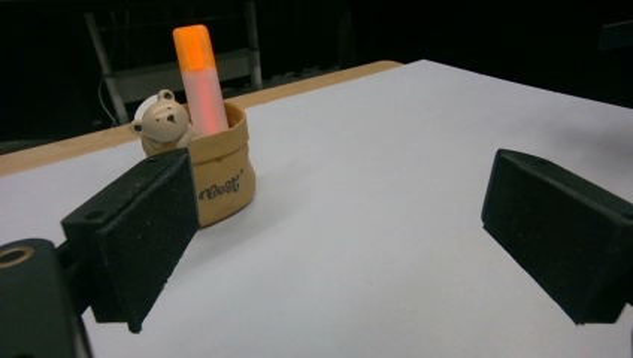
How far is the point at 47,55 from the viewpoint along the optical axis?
1.355m

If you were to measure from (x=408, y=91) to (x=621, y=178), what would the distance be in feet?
0.963

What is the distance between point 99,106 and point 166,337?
1.791 meters

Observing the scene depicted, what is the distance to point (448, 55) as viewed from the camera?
1103mm

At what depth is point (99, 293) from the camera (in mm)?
62

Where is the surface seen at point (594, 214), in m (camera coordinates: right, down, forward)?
(0.055, 0.007, 0.064)

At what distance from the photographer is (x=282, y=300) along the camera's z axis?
0.669 ft

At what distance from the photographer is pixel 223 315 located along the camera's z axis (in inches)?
7.66

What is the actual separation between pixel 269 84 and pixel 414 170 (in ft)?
7.390

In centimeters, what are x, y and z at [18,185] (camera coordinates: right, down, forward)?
(-28.2, 0.6, 30.5)

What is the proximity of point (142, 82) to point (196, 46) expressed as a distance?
157.1cm

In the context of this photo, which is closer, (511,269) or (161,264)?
(161,264)

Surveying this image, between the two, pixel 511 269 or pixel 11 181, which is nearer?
pixel 511 269

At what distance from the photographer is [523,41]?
0.852 metres

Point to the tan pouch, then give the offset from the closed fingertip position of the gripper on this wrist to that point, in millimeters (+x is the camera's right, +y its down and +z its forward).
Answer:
(220, 175), offset (-81, -5, 129)

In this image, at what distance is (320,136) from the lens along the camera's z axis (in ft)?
1.286

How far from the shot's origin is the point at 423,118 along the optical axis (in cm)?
43.9

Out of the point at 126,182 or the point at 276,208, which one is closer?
the point at 126,182
